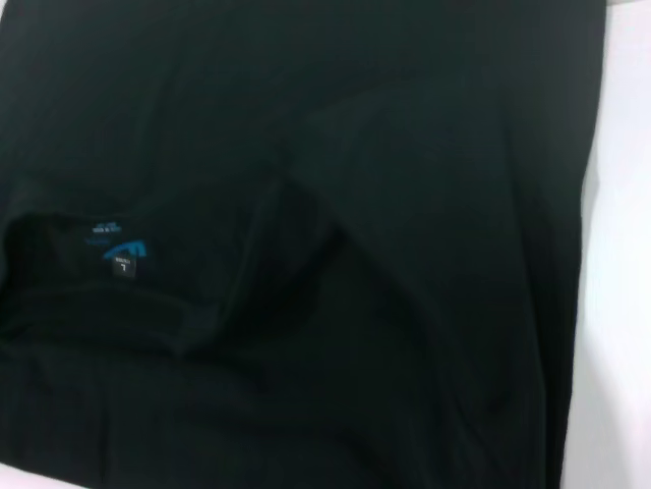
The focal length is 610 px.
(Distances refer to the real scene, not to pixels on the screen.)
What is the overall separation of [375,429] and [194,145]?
0.223m

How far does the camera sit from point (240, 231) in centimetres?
34.5

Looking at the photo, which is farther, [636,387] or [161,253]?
[161,253]

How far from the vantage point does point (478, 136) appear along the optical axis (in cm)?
30.5

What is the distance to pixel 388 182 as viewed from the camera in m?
0.314

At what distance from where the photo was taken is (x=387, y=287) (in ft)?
0.947

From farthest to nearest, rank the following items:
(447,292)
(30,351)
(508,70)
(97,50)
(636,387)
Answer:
(97,50) > (30,351) > (508,70) > (447,292) > (636,387)

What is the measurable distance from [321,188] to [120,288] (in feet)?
0.450

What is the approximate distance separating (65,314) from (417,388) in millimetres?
229

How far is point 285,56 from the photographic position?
39.8 cm

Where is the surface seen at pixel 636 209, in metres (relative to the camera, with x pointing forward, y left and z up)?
(0.258, -0.126, 0.015)

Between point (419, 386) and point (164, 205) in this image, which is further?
point (164, 205)

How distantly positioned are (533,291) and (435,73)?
139 millimetres

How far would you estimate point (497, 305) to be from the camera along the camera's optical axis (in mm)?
262

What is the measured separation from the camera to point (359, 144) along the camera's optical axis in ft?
1.090

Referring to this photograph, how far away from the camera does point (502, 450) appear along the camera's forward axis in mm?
239

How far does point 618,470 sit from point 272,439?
141 mm

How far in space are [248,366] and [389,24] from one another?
216mm

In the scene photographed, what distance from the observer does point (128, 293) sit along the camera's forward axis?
0.361m

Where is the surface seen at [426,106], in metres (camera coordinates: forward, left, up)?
(0.327, -0.050, 0.074)

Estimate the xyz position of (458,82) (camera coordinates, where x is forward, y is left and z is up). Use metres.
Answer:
(0.326, -0.067, 0.087)

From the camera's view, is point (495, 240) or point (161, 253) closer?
point (495, 240)

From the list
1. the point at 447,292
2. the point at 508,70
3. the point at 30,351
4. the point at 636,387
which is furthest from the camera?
the point at 30,351
